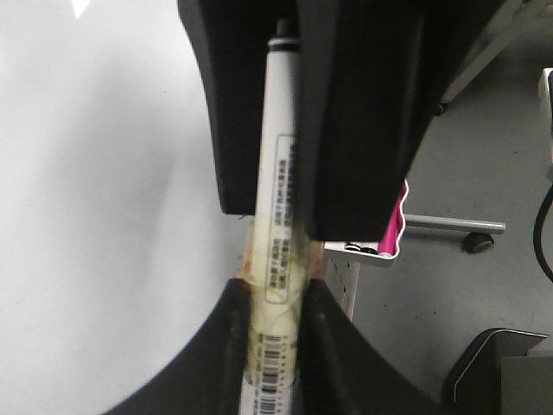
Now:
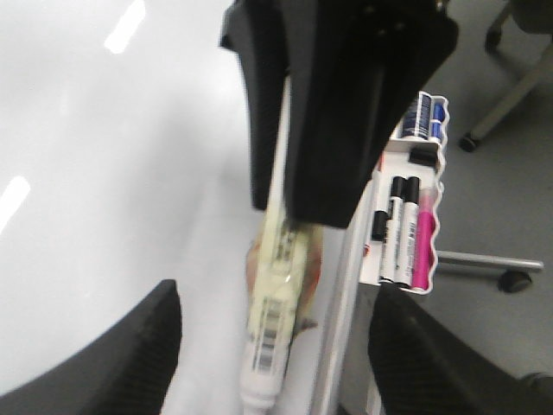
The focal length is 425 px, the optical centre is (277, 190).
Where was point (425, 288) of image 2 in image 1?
[392, 253]
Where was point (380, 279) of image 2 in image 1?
[347, 245]
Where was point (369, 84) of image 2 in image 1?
moved
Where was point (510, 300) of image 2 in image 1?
[472, 260]
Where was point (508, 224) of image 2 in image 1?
[473, 187]
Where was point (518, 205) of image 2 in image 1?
[482, 168]
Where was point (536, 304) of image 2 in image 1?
[496, 264]
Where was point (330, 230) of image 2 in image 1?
hidden
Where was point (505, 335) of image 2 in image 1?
[467, 294]
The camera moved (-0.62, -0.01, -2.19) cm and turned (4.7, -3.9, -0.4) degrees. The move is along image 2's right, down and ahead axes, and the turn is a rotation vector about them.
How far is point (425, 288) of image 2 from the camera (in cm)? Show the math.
In image 1: (392, 253)
Lens distortion: small
With the camera's turn undone = (392, 253) rotated by (-4.7, 3.9, 0.4) degrees = (425, 292)
Disparity in y = 292 - 288 = 4 px, too small to triangulate
Estimated depth ~ 42.8 cm
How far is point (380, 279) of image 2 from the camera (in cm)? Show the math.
In image 1: (347, 245)
Lens distortion: small
With the camera's turn undone = (347, 245) rotated by (-4.7, 3.9, 0.4) degrees = (378, 283)
Disparity in y = 283 - 279 = 4 px, too small to triangulate
Estimated depth ~ 44.5 cm
